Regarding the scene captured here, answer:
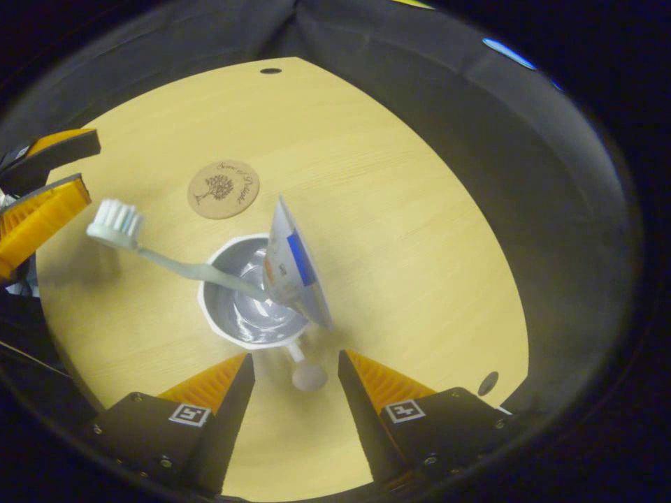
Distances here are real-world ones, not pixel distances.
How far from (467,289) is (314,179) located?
0.872 feet

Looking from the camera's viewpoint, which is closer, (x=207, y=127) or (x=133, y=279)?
(x=133, y=279)

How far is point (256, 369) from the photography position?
19.1 cm

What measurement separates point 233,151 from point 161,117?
9.49 inches

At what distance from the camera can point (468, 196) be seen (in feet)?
1.068

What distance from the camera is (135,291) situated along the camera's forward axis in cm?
18.4

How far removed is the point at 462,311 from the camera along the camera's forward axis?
0.841 ft

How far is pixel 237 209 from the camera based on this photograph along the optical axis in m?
0.242

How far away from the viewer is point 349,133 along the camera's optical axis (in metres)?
0.312

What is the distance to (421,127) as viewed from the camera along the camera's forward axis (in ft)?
1.168

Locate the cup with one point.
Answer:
(251, 336)

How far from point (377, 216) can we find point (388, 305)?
121mm

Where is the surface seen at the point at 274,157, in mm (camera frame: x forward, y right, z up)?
(274, -79, 148)

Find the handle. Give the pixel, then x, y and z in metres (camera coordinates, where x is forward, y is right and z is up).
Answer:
(309, 376), at (0.113, -0.012, -0.085)

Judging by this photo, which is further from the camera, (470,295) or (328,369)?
(470,295)

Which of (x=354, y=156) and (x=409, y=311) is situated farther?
(x=354, y=156)

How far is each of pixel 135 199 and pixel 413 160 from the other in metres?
0.434

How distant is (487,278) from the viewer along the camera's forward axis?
0.926ft

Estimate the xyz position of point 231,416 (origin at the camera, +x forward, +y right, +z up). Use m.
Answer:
(0.067, -0.043, -0.087)
